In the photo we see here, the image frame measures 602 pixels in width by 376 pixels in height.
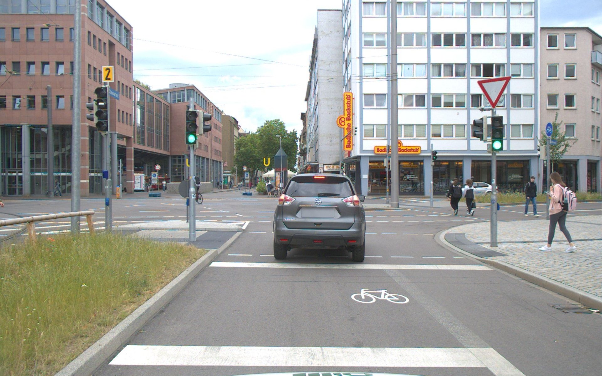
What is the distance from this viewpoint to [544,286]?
7857 millimetres

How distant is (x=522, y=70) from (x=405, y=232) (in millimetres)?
39736

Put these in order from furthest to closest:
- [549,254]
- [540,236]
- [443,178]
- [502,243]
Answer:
[443,178] → [540,236] → [502,243] → [549,254]

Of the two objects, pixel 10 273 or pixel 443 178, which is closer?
pixel 10 273

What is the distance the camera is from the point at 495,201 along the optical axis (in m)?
31.9

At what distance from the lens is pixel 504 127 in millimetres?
49323

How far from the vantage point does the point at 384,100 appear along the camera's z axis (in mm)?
49104

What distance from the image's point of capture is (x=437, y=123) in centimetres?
4916

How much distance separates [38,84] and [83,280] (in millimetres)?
50628

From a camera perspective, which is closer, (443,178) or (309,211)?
(309,211)

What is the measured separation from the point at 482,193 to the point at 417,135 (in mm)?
14186

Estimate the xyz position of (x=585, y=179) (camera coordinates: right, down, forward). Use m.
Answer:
(33.05, -0.67, 59.86)

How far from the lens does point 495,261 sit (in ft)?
32.4

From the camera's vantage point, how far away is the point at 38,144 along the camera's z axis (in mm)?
54353

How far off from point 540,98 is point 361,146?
59.7 ft

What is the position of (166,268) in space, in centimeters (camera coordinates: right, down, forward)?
(-223, 129, 813)

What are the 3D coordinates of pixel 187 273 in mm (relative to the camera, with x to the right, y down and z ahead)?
(-1801, 1287, 7694)

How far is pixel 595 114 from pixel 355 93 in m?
25.2

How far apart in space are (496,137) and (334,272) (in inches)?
1755

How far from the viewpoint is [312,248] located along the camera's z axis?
9.48m

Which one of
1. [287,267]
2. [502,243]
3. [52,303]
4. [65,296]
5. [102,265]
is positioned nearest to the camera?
[52,303]

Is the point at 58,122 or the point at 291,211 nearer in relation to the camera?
the point at 291,211

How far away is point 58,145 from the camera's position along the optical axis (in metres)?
51.8
